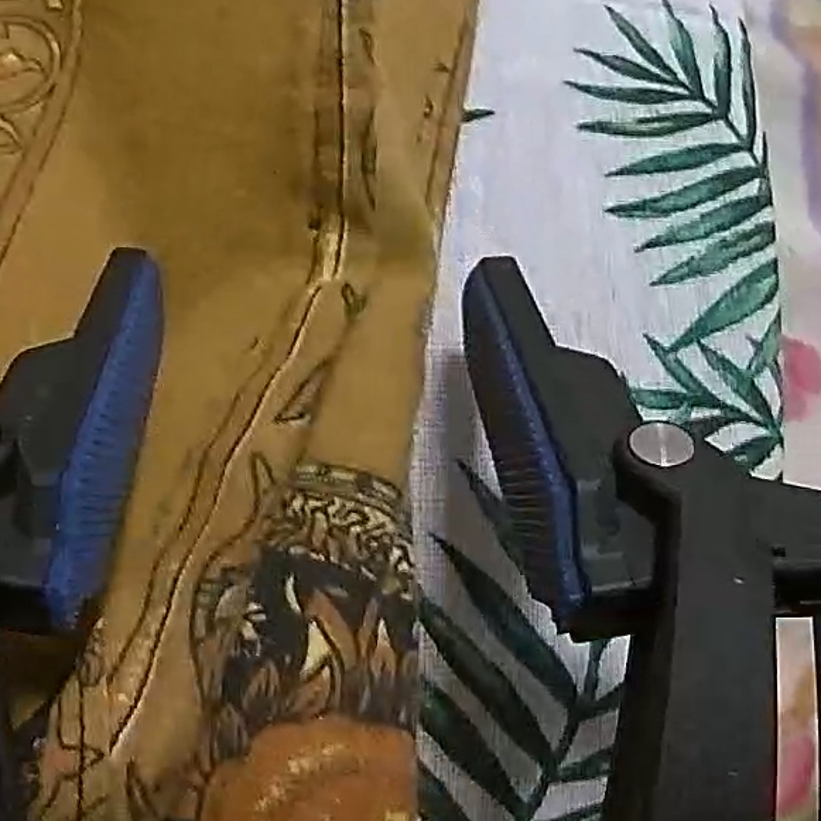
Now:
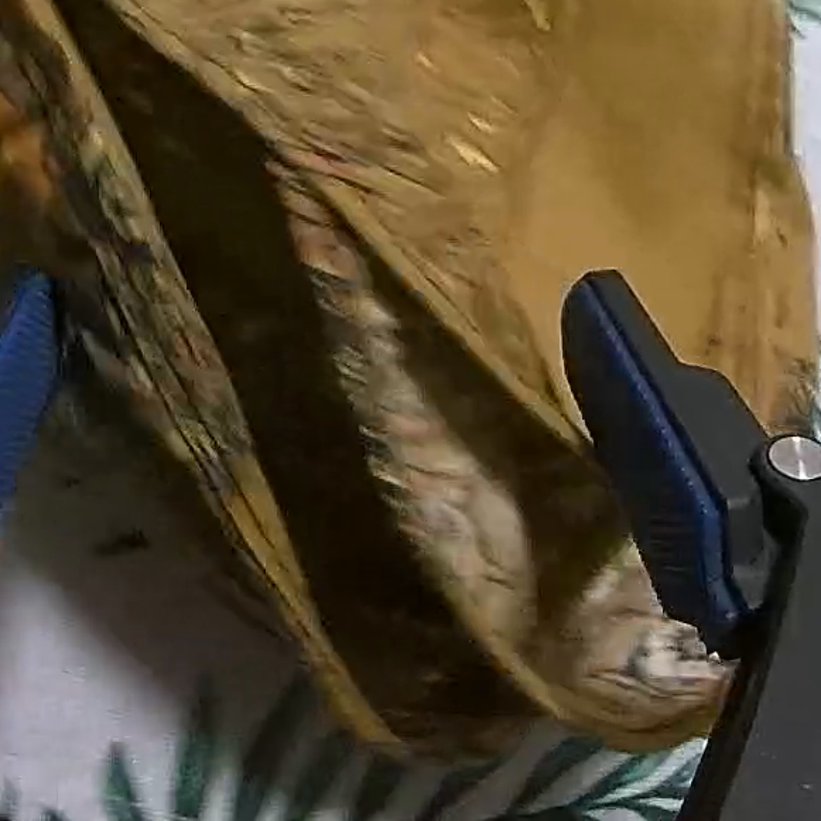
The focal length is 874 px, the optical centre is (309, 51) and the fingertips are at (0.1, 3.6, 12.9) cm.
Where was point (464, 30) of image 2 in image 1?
out of view
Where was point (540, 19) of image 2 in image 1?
out of view
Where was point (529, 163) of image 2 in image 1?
[11, 202]
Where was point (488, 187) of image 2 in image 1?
out of view
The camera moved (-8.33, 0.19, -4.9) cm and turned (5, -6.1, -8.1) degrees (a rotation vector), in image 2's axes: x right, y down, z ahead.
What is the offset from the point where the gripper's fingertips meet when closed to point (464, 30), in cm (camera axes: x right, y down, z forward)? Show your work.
In image 1: out of view, so can't triangulate
Depth ≈ 20.3 cm
Right of the camera = (x − centre x) × depth ÷ focal length = (464 − 309) × 20.3 ÷ 874 = 3.6 cm
Down from the camera = (y − centre y) × depth ÷ focal length = (30 − 51) × 20.3 ÷ 874 = -0.5 cm
Offset = (right, down, depth) − fingertips = (3.6, -0.5, 20.3) − (0.1, 3.6, 12.9) = (3.5, -4.1, 7.4) cm
Between the fingers? no
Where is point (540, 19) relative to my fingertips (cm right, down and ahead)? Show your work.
In image 1: out of view, so can't triangulate
Depth ≈ 20.0 cm
Right of the camera = (x − centre x) × depth ÷ focal length = (540 − 309) × 20.0 ÷ 874 = 5.3 cm
Down from the camera = (y − centre y) × depth ÷ focal length = (19 − 51) × 20.0 ÷ 874 = -0.7 cm
Offset = (right, down, depth) − fingertips = (5.3, -0.7, 20.0) − (0.1, 3.6, 12.9) = (5.2, -4.3, 7.1) cm
Between the fingers? no
